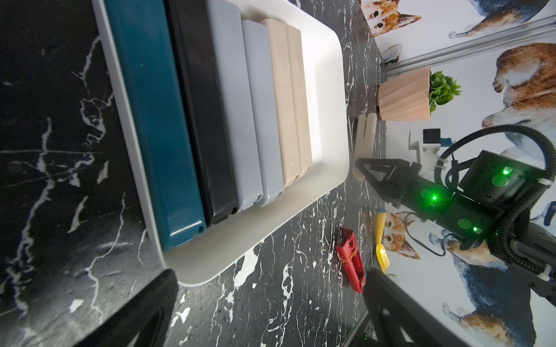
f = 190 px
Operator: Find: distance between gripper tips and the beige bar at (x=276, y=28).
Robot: 6.9 in
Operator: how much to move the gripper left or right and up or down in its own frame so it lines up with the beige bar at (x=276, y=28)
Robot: right 0.2 in, then up 4.5 in
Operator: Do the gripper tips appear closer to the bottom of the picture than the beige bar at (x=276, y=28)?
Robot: yes
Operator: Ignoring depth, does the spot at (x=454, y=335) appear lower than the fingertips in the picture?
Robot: yes
